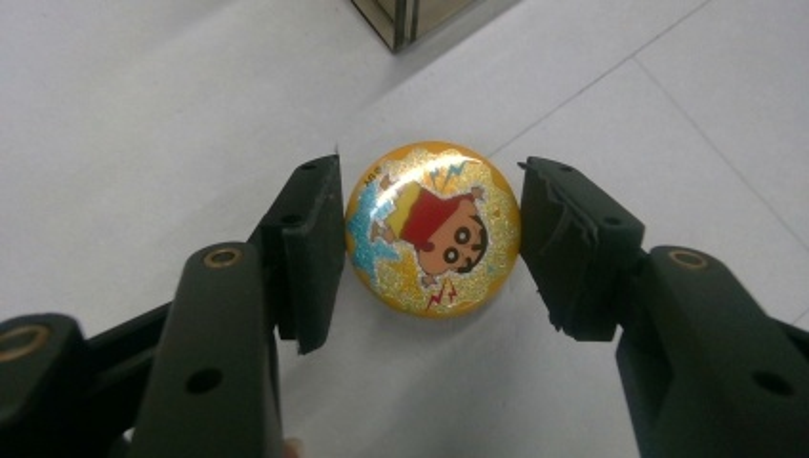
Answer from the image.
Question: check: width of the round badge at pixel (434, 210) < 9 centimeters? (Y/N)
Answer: Y

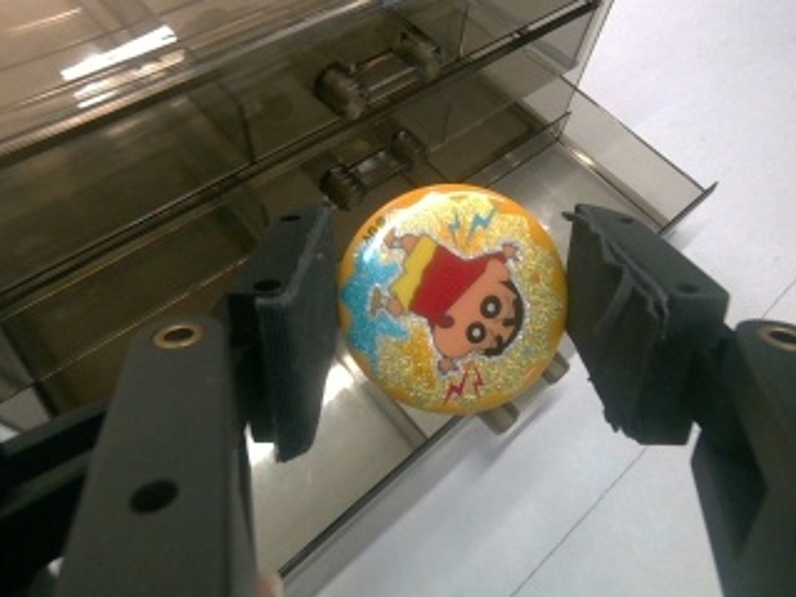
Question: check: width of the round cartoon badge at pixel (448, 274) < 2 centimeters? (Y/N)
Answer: N

